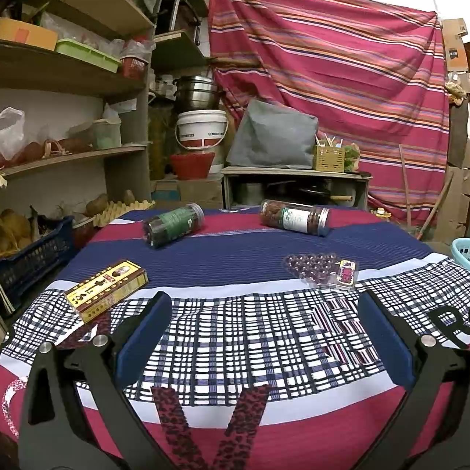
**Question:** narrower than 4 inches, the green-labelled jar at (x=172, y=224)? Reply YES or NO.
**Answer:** YES.

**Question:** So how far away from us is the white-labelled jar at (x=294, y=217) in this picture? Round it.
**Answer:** The depth is 18 inches.

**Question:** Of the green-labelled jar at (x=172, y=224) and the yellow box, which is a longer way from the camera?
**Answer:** I think the green-labelled jar.

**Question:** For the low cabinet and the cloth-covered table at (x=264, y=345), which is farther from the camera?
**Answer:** I think the low cabinet.

